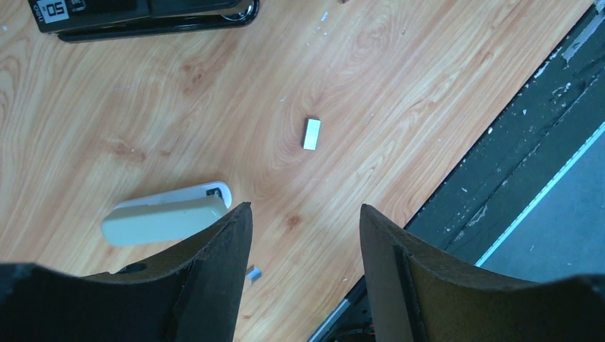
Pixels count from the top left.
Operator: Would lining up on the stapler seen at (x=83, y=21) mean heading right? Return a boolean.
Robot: false
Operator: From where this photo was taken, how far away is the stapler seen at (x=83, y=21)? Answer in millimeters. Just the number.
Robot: 199
